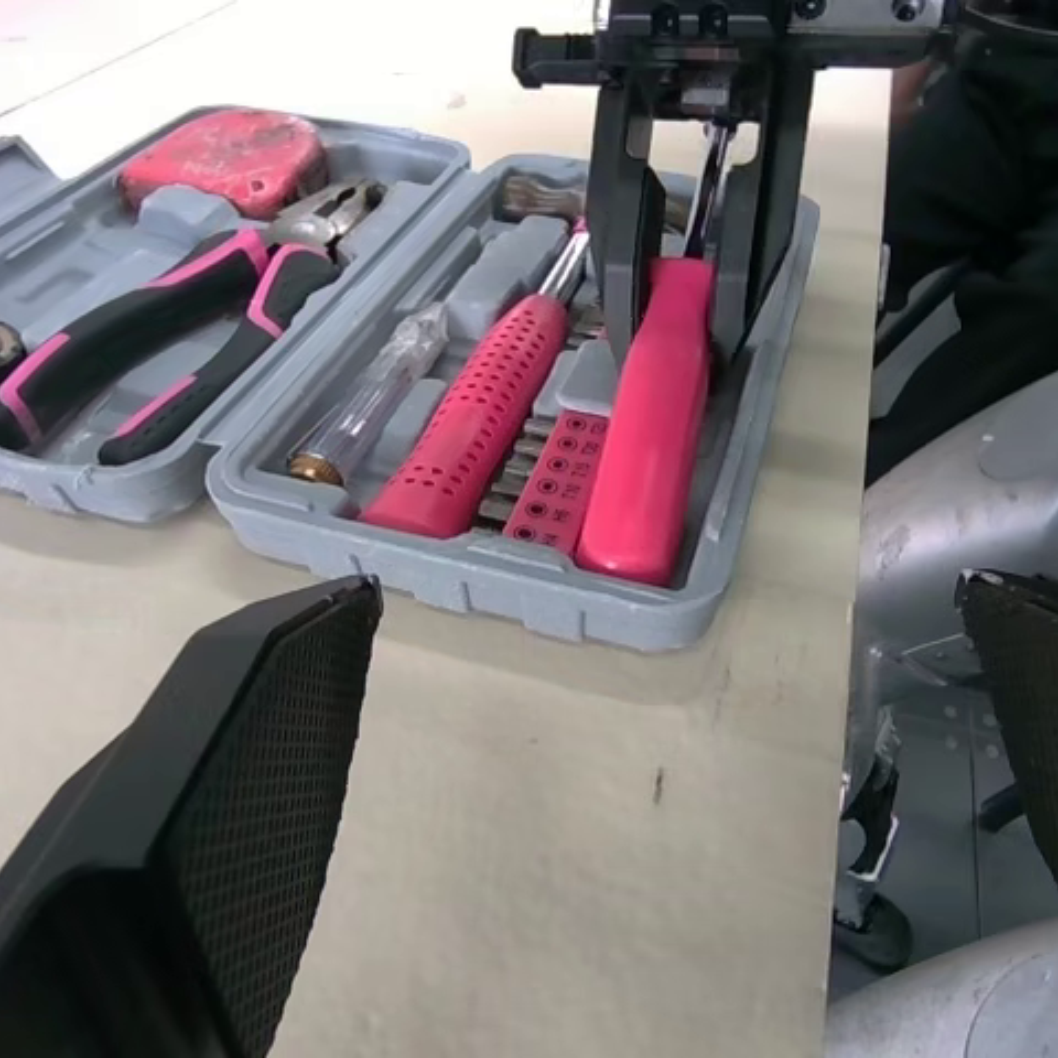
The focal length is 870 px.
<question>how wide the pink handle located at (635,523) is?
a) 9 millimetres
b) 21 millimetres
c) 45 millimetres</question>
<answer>b)</answer>
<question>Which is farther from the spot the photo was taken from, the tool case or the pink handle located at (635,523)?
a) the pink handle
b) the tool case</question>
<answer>b)</answer>
